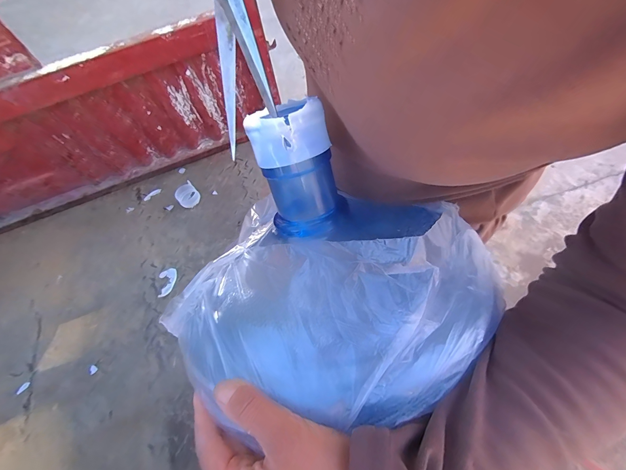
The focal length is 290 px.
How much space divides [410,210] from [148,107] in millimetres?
765

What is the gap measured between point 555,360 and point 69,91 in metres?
0.894

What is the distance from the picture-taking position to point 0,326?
0.659m

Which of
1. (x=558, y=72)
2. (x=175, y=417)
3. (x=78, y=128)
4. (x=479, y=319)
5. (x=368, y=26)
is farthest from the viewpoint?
(x=78, y=128)

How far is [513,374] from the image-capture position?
6.65 inches

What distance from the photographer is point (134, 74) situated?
65.5 cm

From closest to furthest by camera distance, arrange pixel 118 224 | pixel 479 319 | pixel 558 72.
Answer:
1. pixel 558 72
2. pixel 479 319
3. pixel 118 224

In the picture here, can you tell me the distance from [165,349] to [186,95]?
2.044 feet

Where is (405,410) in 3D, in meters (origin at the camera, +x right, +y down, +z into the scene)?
(0.050, 0.094, 0.157)

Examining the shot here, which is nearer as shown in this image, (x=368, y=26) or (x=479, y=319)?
(x=368, y=26)

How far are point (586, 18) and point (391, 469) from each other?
7.31 inches

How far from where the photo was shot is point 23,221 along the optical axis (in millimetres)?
811

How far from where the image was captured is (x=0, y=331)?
65.1 cm

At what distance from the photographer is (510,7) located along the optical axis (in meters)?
0.105

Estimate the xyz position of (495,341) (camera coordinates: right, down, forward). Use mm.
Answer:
(116, 68, 187)

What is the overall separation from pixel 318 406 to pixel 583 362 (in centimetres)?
14.9

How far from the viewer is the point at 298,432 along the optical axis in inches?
5.81

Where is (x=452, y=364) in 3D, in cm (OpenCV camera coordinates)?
(7.9, 7.3, 16.6)

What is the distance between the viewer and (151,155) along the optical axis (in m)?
0.853

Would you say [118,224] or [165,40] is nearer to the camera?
[165,40]

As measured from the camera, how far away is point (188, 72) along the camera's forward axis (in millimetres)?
713

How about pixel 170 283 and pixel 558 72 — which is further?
pixel 170 283

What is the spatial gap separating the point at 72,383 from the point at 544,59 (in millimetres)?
822
